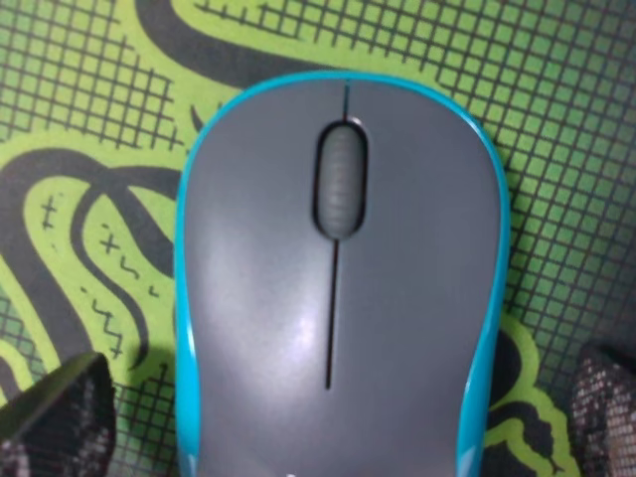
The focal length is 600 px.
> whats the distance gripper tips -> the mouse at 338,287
3.1 cm.
